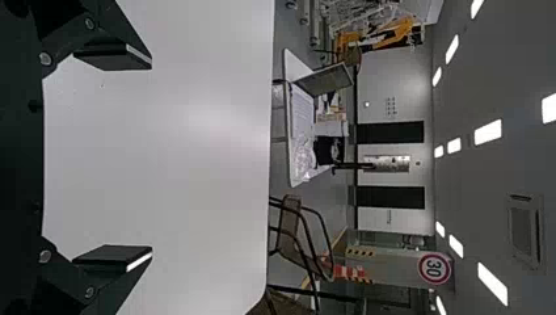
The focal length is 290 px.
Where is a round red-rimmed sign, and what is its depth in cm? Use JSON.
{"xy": [434, 268], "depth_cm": 430.0}
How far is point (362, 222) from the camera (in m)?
10.637
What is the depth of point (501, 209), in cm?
418.0
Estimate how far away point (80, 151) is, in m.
0.306
